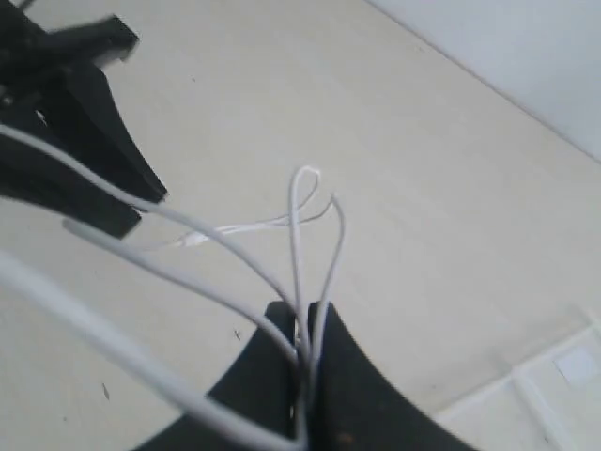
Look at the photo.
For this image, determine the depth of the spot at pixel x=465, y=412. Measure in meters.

It's 0.374 m away.

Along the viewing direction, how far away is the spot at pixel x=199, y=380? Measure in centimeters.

I'd estimate 37.3 cm.

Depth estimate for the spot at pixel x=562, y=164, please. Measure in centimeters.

49.3 cm or so.

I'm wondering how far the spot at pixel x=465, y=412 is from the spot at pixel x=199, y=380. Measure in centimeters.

Just about 21.4 cm.

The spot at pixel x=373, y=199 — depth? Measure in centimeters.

Depth: 46.0 cm.

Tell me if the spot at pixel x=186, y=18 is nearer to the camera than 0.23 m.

No

